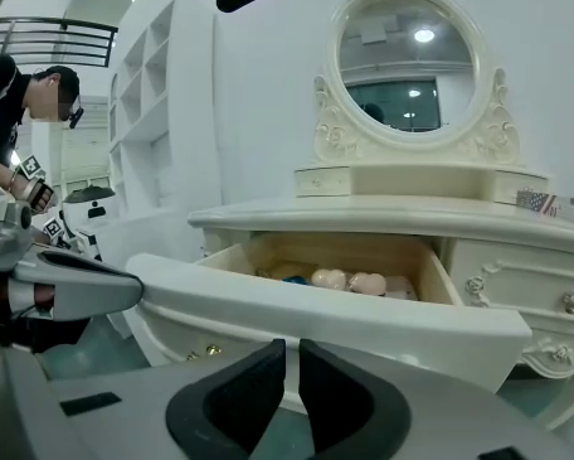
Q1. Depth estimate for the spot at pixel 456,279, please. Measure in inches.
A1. approximately 7.7 inches

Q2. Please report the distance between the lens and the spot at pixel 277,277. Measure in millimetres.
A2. approximately 358 millimetres

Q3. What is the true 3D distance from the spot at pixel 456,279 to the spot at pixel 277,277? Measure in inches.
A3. approximately 11.6 inches

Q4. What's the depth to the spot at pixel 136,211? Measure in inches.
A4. approximately 43.1 inches

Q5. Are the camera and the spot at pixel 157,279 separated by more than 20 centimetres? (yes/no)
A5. no

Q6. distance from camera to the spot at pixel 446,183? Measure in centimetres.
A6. approximately 41.9 centimetres

